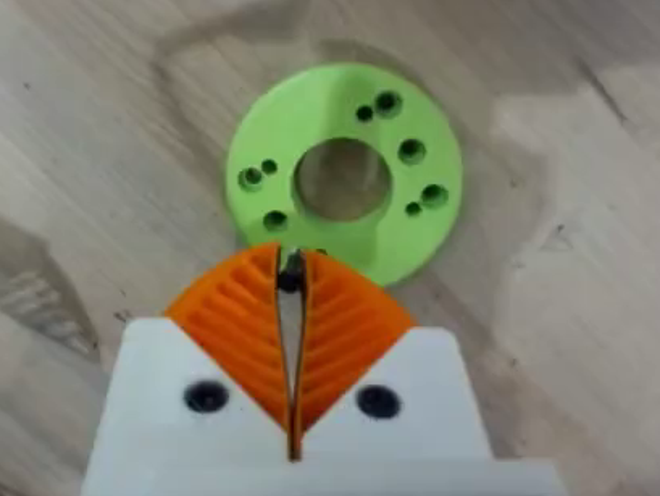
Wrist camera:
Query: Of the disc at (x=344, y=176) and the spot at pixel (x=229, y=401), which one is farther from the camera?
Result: the disc at (x=344, y=176)
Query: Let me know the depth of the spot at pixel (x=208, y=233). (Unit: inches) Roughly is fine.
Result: 10 inches
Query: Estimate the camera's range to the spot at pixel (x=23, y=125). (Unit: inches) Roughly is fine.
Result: 9 inches
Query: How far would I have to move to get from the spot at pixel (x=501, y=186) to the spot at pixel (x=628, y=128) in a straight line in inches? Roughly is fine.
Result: 2 inches
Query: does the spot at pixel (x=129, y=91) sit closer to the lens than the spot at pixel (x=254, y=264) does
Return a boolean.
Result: false
